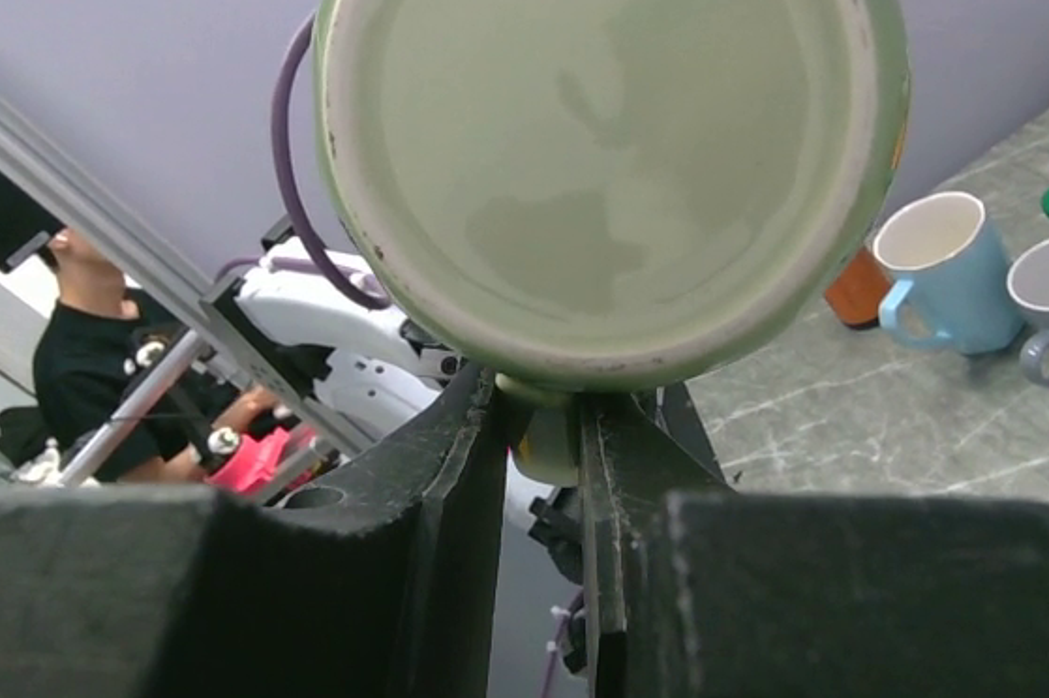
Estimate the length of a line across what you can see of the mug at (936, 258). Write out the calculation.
Actual size ≈ 12.3 cm
Endpoints: (922, 199), (959, 352)
Size in the image = √((959 − 922)² + (352 − 199)²) = 157 px
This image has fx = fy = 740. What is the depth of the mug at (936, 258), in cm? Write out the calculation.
Distance = focal length × actual size ÷ size in the image = 740 × 12.3 ÷ 157 = 58.0 cm
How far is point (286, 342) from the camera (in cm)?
50.9
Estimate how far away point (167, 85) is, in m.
0.680
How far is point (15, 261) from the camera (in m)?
0.820
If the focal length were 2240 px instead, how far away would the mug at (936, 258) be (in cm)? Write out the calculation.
Distance = focal length × actual size ÷ size in the image = 2240 × 12.3 ÷ 157 = 175.5 cm
